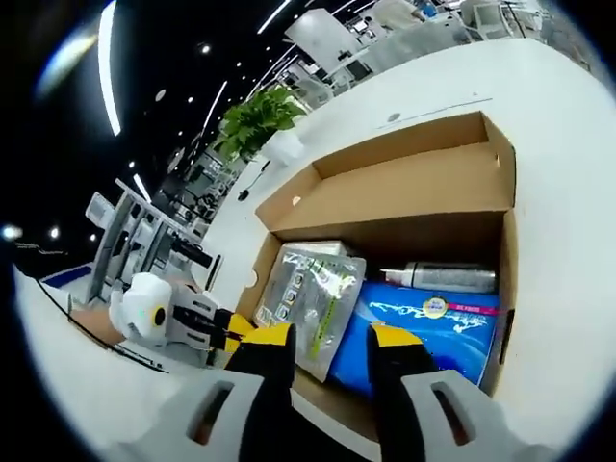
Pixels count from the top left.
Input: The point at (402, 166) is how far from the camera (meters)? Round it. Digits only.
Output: 0.23
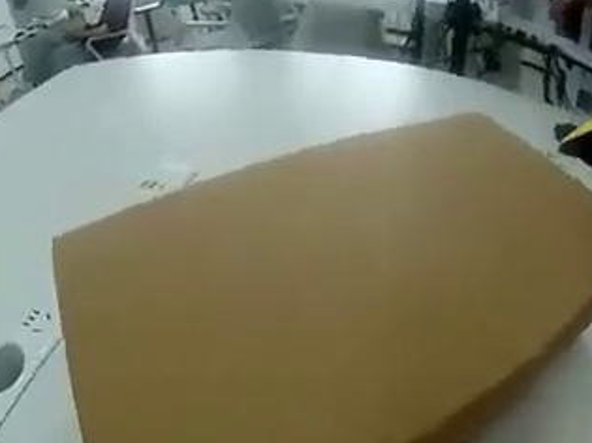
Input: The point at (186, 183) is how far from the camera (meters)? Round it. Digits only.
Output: 0.37
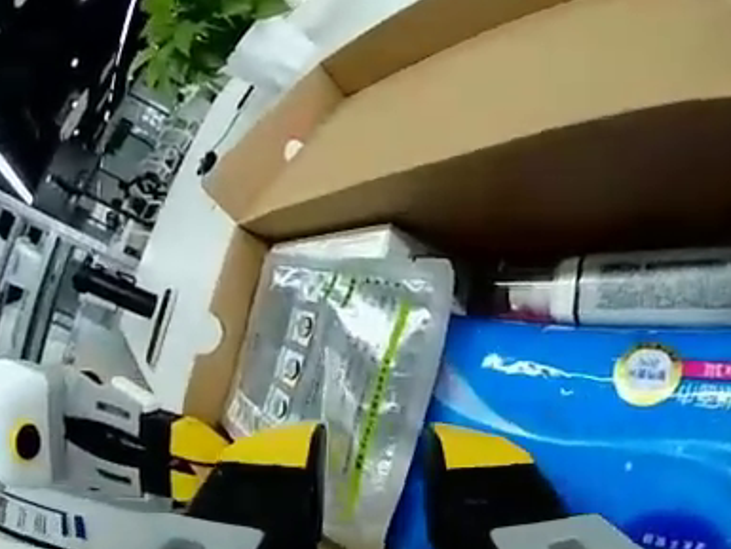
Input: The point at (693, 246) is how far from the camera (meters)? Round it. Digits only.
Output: 0.10
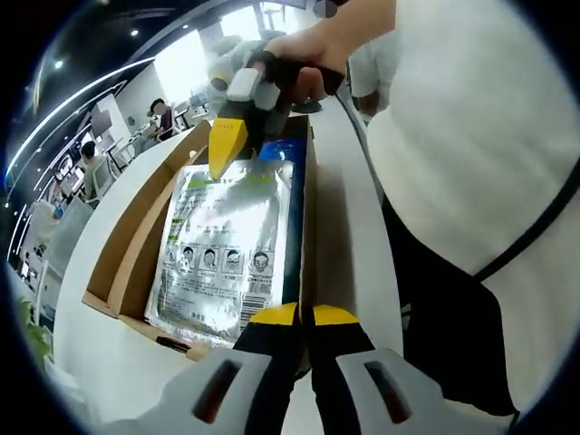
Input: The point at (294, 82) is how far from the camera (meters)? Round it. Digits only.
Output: 0.17
